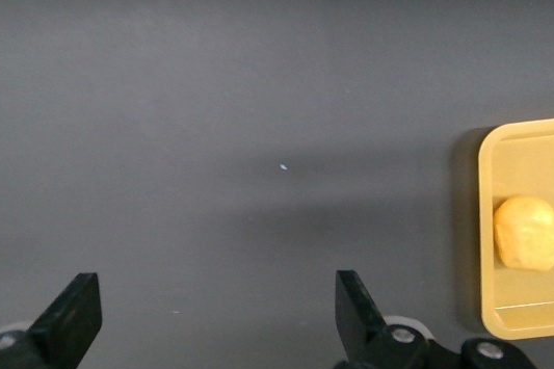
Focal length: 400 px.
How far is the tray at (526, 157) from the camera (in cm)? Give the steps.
Real size ≈ 25.9 cm
Edges: (526, 122), (526, 337)
Size in pixels = 337 − 122 = 215 px
Depth = focal length × real size / size in pixels = 400 × 25.9 / 215 = 48.2 cm
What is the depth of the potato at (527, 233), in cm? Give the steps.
Real size ≈ 8.3 cm
Edges: (527, 195), (527, 269)
Size in pixels = 269 − 195 = 74 px
Depth = focal length × real size / size in pixels = 400 × 8.3 / 74 = 44.9 cm
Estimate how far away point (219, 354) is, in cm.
50.5
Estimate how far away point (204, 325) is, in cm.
50.0
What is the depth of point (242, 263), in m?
0.490
